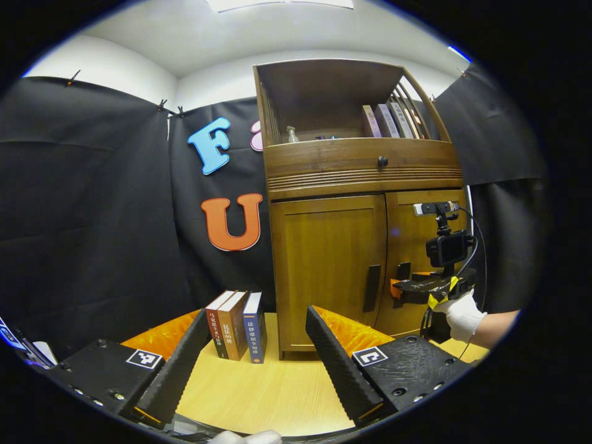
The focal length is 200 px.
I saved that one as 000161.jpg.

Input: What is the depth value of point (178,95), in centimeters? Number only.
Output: 107.0
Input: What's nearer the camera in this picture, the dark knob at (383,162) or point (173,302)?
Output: dark knob at (383,162)
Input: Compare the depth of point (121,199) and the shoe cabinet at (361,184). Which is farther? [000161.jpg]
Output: point (121,199)
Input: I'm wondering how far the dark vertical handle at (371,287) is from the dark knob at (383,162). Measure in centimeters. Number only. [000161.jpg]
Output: 32.8
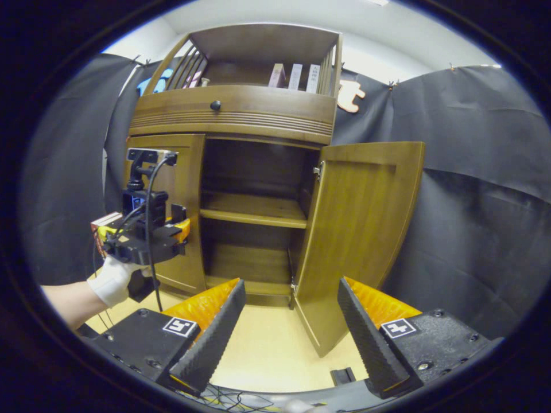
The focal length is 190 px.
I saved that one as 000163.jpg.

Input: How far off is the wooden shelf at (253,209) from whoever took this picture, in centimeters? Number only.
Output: 54.9
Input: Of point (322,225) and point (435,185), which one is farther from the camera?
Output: point (435,185)
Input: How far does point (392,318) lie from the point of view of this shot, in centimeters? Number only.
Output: 6.9
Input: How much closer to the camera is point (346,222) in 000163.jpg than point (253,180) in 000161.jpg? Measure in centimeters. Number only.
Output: 60.4
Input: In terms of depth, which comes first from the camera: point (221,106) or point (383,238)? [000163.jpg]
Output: point (383,238)
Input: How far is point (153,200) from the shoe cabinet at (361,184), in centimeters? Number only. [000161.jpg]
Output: 83.4
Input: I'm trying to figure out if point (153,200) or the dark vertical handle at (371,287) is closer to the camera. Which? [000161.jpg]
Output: dark vertical handle at (371,287)
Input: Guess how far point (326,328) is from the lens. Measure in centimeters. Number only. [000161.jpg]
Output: 11.1
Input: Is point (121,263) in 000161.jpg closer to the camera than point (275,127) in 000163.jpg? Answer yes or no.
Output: no
